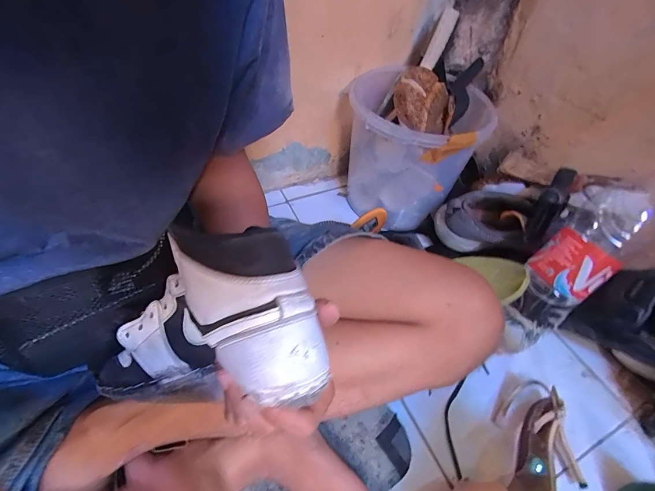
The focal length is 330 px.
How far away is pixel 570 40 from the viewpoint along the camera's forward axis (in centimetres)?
52.8

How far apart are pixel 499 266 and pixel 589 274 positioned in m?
0.101

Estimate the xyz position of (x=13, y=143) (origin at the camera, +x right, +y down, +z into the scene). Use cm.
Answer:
(-17.9, -5.8, 18.9)

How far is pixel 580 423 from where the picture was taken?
0.464m

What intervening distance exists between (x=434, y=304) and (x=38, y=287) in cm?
34.4

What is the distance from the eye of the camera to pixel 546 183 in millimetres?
535

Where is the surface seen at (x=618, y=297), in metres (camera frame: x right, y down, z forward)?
(0.350, 0.062, 0.398)

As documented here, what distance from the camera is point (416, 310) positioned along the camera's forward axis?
337mm

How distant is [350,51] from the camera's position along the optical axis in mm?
596

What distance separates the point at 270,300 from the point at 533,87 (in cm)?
67.4

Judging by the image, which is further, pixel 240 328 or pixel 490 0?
pixel 490 0

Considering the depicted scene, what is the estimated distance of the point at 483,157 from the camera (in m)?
0.771

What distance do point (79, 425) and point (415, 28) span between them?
741 millimetres

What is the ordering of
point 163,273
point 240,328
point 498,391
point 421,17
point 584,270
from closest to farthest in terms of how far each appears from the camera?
point 240,328
point 163,273
point 584,270
point 498,391
point 421,17

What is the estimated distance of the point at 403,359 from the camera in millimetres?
323

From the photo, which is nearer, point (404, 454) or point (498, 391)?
point (404, 454)

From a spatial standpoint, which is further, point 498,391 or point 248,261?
point 498,391

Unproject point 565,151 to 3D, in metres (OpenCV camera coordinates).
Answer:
(0.442, -0.176, 0.617)

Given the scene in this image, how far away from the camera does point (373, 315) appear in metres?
0.347

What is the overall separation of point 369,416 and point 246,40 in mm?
421

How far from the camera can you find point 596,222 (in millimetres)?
461

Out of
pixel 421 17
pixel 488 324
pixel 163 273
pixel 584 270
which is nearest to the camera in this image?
pixel 488 324

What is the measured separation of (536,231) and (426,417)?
1.037 ft
